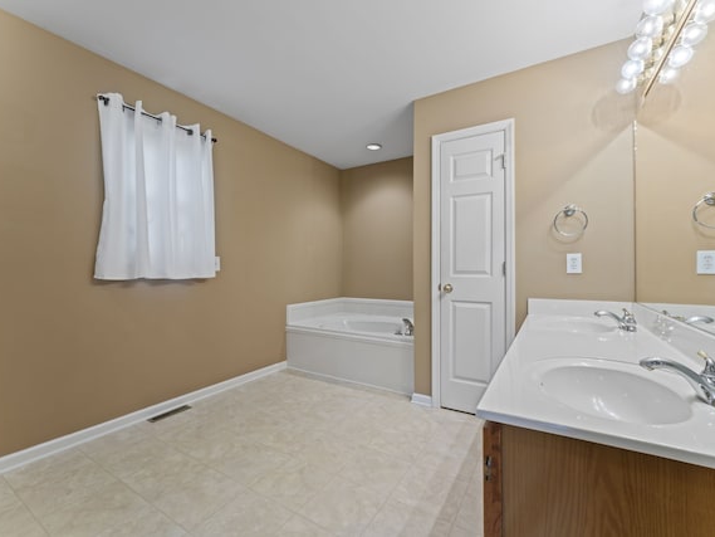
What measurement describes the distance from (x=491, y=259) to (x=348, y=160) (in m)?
2.50

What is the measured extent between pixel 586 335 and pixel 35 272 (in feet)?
9.70

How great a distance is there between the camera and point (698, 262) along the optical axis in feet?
3.89

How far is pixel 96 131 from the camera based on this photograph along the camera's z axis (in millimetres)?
2097

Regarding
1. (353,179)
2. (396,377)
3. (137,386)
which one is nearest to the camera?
(137,386)

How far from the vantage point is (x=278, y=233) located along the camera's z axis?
3453 mm

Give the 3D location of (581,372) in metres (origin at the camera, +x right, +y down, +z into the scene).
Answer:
(0.73, 0.34, 1.01)

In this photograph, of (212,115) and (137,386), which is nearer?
(137,386)

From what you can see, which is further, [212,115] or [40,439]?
[212,115]

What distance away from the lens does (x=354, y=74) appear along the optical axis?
2.28 metres

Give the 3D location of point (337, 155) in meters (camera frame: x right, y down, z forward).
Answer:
(-0.24, -1.40, 3.90)

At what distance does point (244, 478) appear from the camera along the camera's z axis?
5.47ft

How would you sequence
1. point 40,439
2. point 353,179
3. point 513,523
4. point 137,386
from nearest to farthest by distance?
1. point 513,523
2. point 40,439
3. point 137,386
4. point 353,179

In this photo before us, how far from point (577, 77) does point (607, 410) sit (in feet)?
6.80

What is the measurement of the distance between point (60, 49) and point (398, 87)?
2175mm

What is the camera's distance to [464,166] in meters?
2.36

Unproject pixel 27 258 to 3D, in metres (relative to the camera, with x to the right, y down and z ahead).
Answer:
(-1.88, -0.06, 1.85)

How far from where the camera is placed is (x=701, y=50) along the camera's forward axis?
45.8 inches

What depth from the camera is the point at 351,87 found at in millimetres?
2436

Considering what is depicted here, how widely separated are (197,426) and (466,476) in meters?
1.77

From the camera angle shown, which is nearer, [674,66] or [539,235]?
[674,66]

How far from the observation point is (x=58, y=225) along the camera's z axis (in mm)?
1953

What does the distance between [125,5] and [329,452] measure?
2.72 metres
